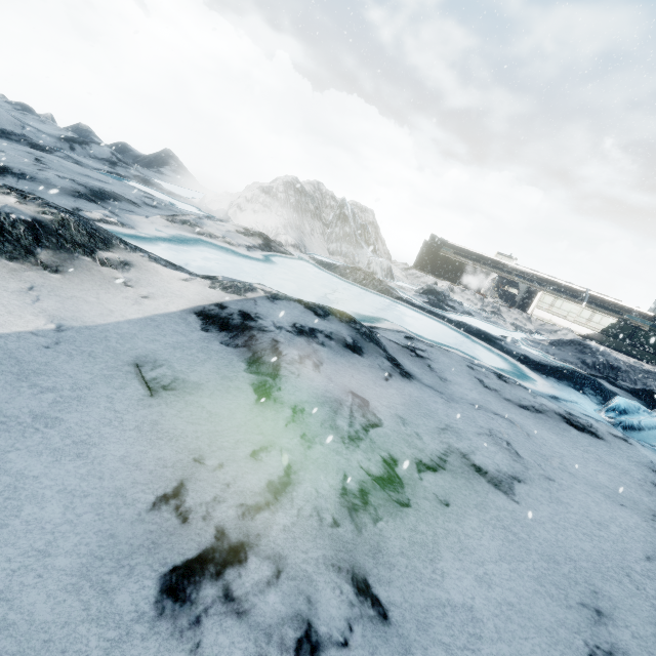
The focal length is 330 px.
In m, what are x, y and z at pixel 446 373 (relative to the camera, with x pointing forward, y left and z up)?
(9.29, -3.35, -1.29)

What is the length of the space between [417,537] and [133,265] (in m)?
6.97

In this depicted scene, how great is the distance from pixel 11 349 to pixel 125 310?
5.92ft

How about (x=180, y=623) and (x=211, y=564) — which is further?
(x=211, y=564)

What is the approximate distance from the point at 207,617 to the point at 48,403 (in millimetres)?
2723

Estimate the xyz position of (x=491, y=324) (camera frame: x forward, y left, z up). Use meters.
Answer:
(25.28, -12.60, 0.28)

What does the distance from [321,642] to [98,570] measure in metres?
1.61

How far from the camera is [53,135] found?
32.2 metres

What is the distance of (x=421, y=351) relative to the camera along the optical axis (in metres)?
10.2

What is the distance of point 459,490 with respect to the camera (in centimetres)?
446

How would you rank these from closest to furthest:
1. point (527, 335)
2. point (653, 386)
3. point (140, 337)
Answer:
point (140, 337), point (653, 386), point (527, 335)

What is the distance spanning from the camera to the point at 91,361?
4.21 metres

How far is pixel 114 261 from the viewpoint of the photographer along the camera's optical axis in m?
6.59

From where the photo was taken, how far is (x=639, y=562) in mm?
4414

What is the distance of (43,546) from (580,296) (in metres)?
45.6

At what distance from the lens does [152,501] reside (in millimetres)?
2840

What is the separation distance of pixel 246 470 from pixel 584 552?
4475 mm

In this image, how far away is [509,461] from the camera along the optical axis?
5.57 metres

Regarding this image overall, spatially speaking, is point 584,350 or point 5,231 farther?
point 584,350

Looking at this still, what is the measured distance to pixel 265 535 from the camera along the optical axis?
278 cm

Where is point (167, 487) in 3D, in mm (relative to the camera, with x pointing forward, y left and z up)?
(3004, 1469, -1460)

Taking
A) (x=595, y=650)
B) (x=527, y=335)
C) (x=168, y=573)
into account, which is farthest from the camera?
(x=527, y=335)

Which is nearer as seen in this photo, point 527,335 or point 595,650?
point 595,650
